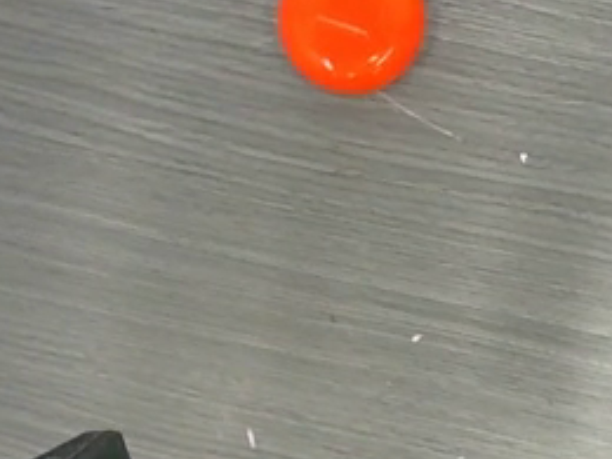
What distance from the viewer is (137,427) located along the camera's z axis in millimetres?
335

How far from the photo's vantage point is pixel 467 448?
12.40 inches

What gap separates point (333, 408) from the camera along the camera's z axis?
0.324 metres

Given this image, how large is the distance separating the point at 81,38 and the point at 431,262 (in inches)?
5.84

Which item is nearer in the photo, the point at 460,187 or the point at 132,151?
the point at 460,187

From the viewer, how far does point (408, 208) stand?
0.325 metres

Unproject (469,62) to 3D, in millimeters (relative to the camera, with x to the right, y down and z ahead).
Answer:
(57, -57, 325)

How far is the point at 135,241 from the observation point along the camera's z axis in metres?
0.340

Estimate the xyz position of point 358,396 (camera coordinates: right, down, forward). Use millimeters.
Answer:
(19, 59, 323)

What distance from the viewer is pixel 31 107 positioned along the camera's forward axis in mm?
350

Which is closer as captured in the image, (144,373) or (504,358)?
(504,358)

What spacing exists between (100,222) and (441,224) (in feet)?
0.401

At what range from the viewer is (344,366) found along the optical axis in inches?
12.77

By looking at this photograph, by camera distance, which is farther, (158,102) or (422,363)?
(158,102)

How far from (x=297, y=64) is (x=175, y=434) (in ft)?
0.448

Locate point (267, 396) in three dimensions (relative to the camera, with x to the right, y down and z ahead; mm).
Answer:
(-14, 60, 328)

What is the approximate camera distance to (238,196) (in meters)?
0.335

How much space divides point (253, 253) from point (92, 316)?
63mm

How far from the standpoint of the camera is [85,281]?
0.342 metres

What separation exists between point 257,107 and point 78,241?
0.081 m

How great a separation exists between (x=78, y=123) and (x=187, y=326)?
0.269 feet
